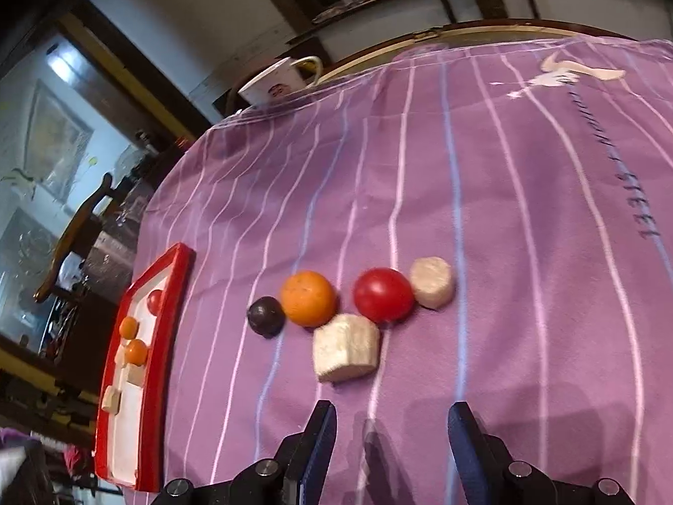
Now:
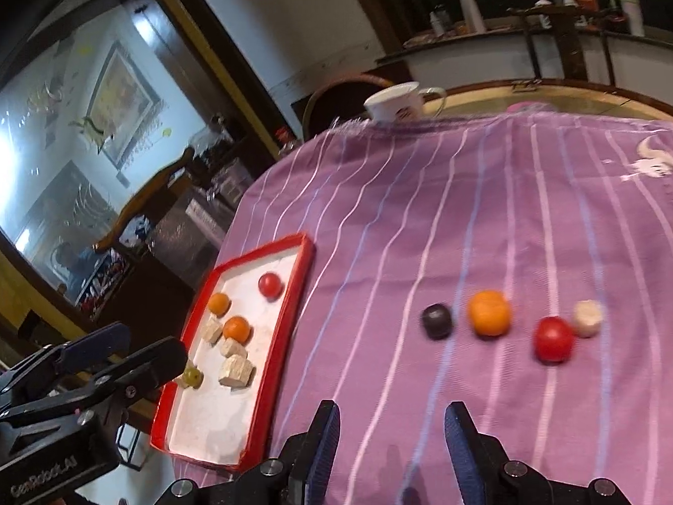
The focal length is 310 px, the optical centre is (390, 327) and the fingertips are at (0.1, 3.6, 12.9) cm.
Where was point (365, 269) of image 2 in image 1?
[223, 268]
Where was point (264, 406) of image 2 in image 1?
[148, 424]
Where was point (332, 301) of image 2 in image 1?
[198, 308]
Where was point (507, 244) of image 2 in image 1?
[351, 207]
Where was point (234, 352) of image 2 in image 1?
[133, 375]
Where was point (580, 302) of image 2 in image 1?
[418, 261]
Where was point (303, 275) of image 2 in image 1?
[180, 286]
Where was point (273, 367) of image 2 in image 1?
[153, 385]
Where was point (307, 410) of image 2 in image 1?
[182, 424]
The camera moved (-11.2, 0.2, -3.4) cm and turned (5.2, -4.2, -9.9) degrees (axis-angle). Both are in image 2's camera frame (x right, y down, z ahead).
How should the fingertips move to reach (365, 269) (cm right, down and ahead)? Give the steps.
In image 1: (223, 268)
Lens distortion: too large to triangulate
Estimated depth ≈ 33.1 cm
Right of the camera = (x − centre x) × depth / focal length = (365 − 390) × 33.1 / 310 = -2.7 cm
Down from the camera = (y − centre y) × depth / focal length = (269 − 327) × 33.1 / 310 = -6.2 cm
Offset = (right, down, depth) − fingertips = (-2.7, -6.2, 33.1) − (0.1, 3.6, 12.9) = (-2.8, -9.8, 20.2) cm
Between the fingers? no
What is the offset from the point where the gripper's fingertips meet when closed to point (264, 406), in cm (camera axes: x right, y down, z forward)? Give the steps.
In image 1: (148, 424)
Lens distortion: too large to triangulate
Estimated depth ≈ 26.1 cm
Right of the camera ≈ -11.6 cm
Down from the camera ≈ 7.2 cm
Offset = (right, down, depth) − fingertips = (-11.6, 7.2, 26.1) − (0.1, 3.6, 12.9) = (-11.7, 3.6, 13.2) cm
Between the fingers? no
